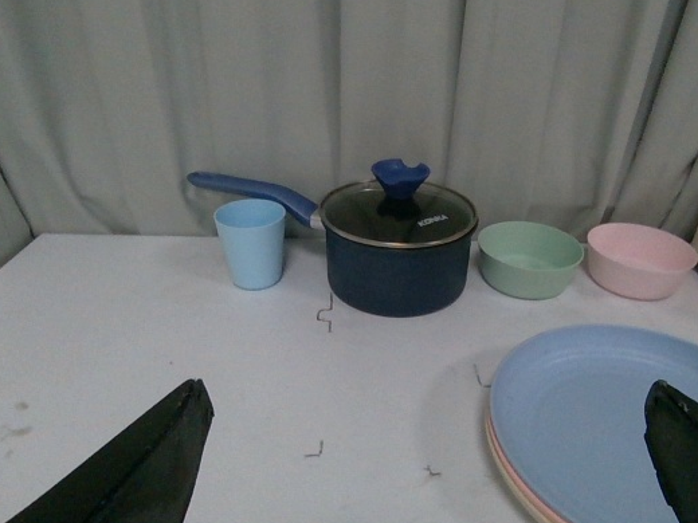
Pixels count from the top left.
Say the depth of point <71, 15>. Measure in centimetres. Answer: 55.3 cm
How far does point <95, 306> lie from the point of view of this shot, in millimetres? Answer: 576 mm
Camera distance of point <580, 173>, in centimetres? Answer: 63.5 cm
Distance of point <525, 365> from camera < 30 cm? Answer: No
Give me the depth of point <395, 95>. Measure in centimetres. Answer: 58.2 cm
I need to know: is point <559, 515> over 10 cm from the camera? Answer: Yes
